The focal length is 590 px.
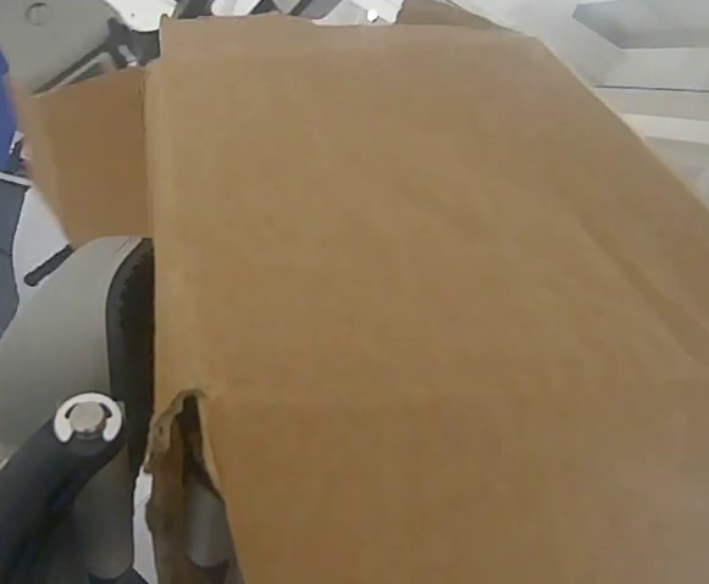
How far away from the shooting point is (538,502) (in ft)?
0.244

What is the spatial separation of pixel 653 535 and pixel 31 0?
0.227m

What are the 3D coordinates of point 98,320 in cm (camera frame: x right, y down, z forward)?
(-4.3, 0.5, 9.5)

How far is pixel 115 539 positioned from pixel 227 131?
7.1cm

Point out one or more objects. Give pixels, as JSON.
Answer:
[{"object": "brown cardboard carton", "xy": [476, 385]}]

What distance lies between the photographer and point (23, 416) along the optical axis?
3.54 inches

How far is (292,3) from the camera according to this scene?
22.8 centimetres

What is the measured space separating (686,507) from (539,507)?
18 mm

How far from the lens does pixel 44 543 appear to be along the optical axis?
0.068 meters

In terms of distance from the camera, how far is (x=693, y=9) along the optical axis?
16.864 feet

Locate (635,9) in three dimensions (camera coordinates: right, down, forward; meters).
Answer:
(2.203, -2.270, 5.435)

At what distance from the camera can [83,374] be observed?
0.091 meters

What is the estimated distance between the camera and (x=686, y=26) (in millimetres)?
5341

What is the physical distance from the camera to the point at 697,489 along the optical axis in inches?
3.22
